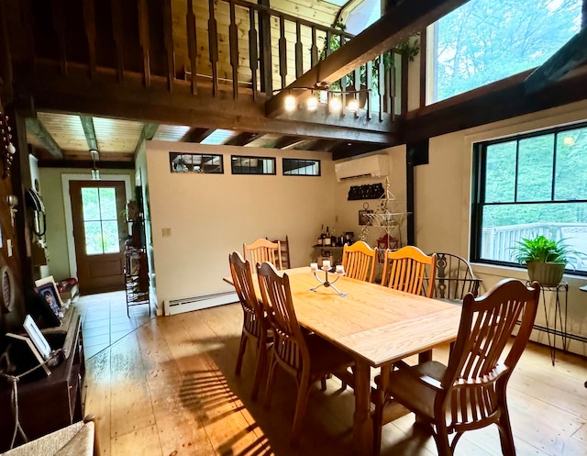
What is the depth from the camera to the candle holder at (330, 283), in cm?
258.7
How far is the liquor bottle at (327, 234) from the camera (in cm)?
508.6
